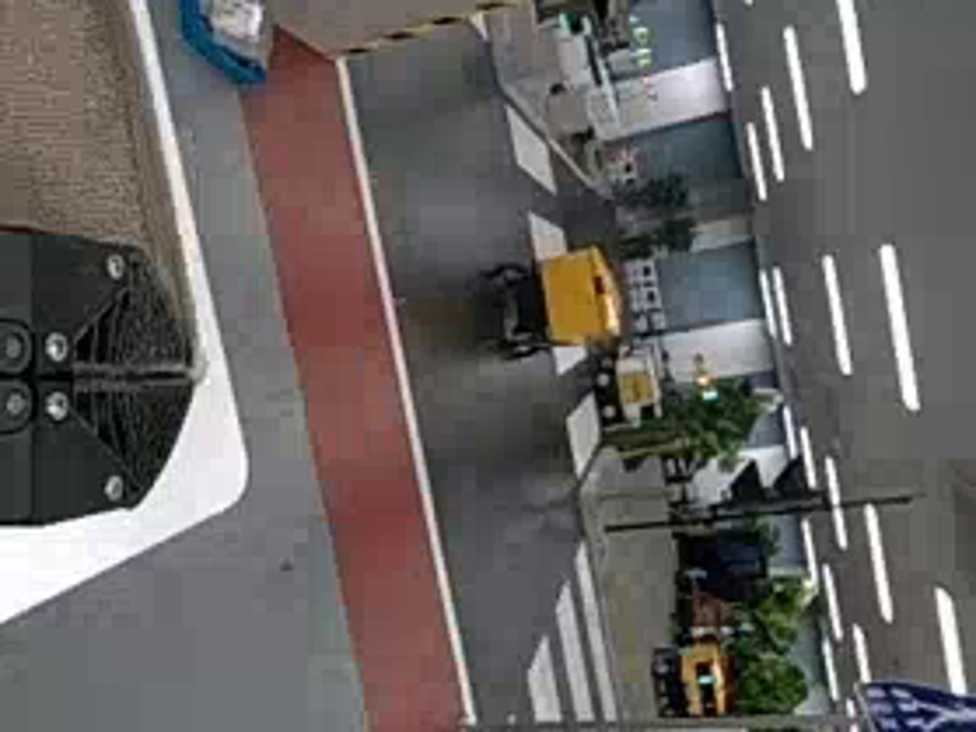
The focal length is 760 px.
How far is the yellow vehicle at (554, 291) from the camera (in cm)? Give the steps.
Physical span ≈ 53.3 cm
Edge pixels: (550, 262), (563, 345)
Apparent span = √((563 - 550)² + (345 - 262)²) = 84 px
Depth = focal length × physical span / apparent span = 760 × 53.3 / 84 = 482.2 cm
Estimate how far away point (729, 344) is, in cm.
1484.7
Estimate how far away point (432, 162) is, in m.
4.284
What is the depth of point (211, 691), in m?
1.748
